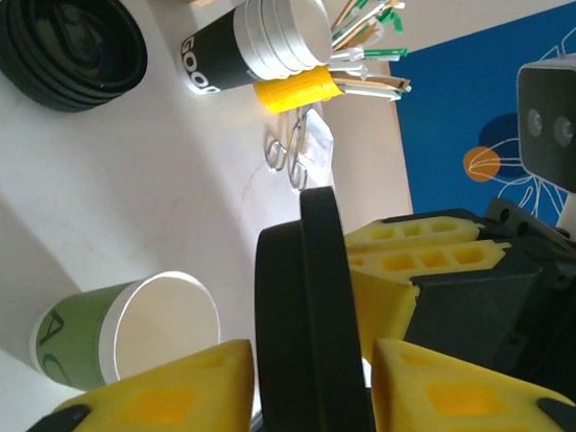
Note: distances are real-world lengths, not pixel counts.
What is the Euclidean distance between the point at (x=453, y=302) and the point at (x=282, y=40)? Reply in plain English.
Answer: It's about 327 mm.
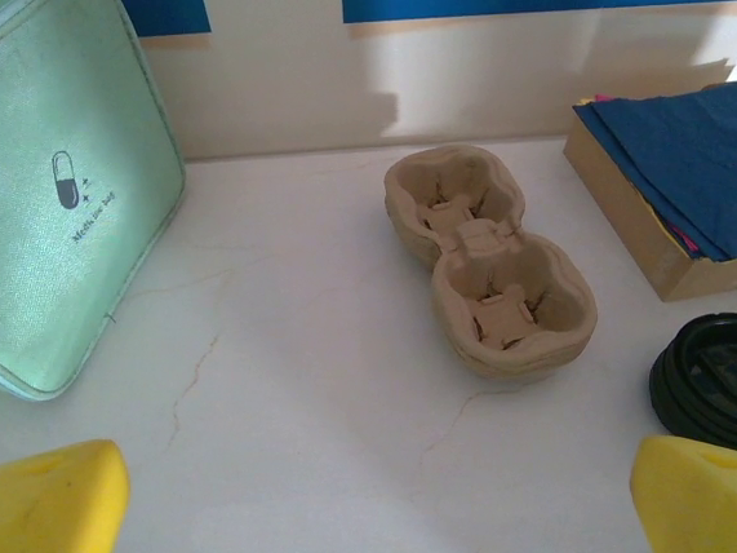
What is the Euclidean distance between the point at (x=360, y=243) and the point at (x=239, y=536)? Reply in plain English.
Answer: It's about 262 mm.
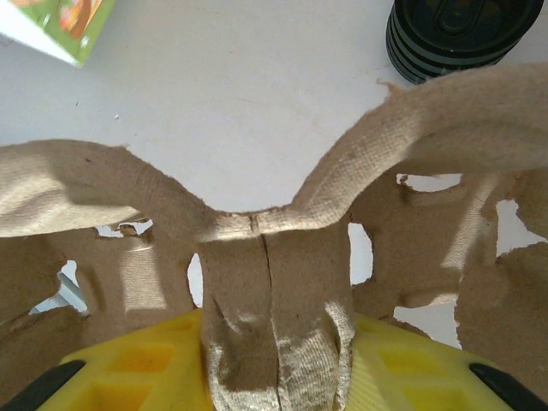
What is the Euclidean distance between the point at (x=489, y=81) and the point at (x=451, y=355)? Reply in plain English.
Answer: It's about 53 mm.
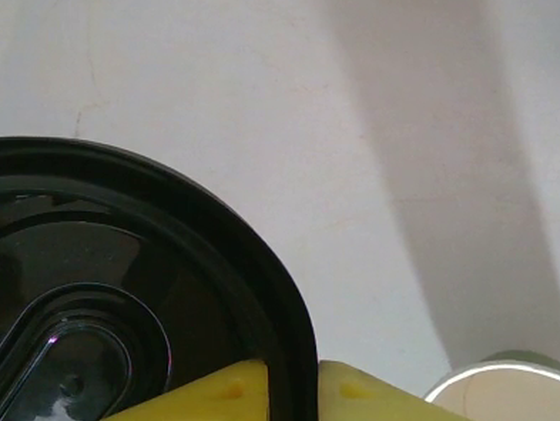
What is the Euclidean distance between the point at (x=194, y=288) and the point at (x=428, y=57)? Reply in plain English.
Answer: It's about 274 mm.
